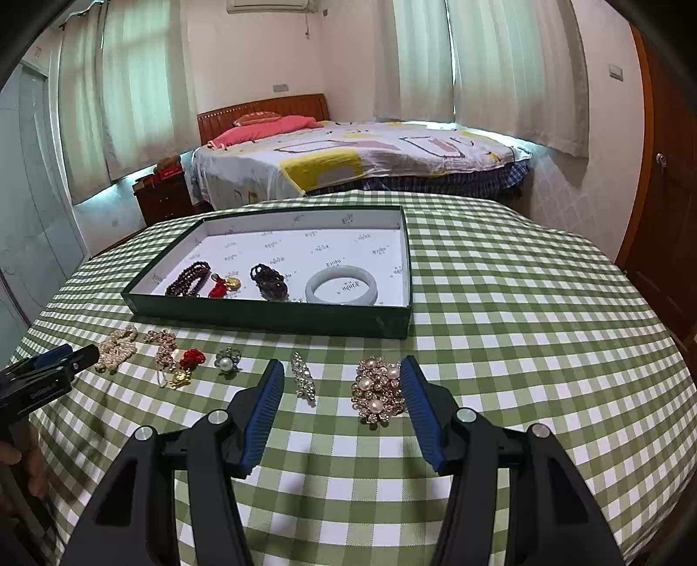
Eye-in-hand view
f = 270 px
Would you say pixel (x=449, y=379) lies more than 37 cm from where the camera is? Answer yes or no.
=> No
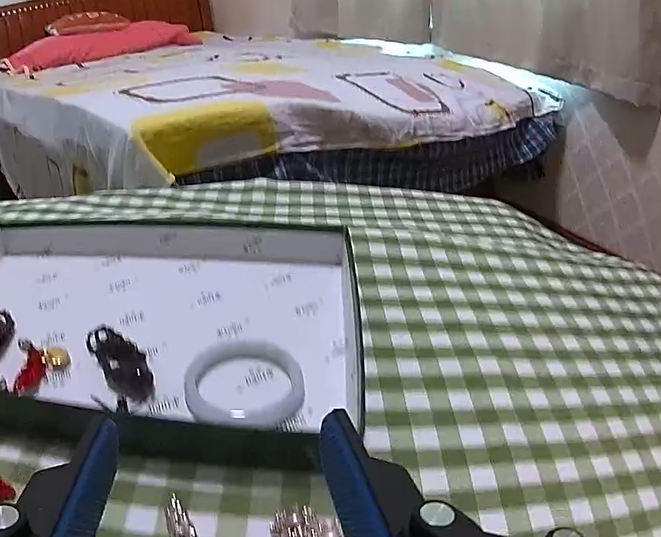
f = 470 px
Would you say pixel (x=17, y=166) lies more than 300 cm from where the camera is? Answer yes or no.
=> No
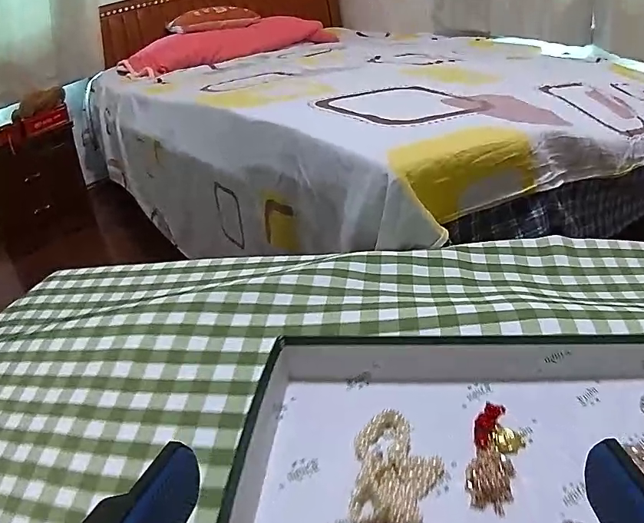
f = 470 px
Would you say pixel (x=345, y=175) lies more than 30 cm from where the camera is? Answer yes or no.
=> Yes
